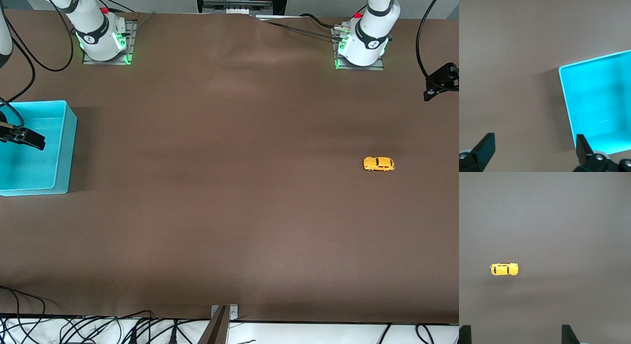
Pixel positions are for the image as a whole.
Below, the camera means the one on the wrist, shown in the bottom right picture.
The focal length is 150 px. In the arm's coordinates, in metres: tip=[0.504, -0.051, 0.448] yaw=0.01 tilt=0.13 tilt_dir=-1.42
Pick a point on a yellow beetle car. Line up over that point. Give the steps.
Yellow beetle car: pixel (504, 269)
Spot straight below the gripper: (521, 259)
Error right in the picture: about -0.065 m
Error up in the picture: about -0.031 m
Picture right, in the arm's axes = (cos(yaw), sin(yaw)) = (cos(0.01), sin(0.01)) = (1.000, 0.010)
Picture up, in the arm's axes = (-sin(yaw), cos(yaw)) = (-0.010, 1.000)
Move = error right * picture right + error up * picture up = -0.065 * (1.000, 0.010) + (-0.031) * (-0.010, 1.000) = (-0.065, -0.032) m
Goal = tip + move = (0.504, -0.051) + (-0.065, -0.032) = (0.439, -0.083) m
Distance to move = sqrt((-0.065)^2 + (-0.032)^2) = 0.072 m
Lined up to begin with (within 0.02 m)? 0.072 >= 0.02, so no
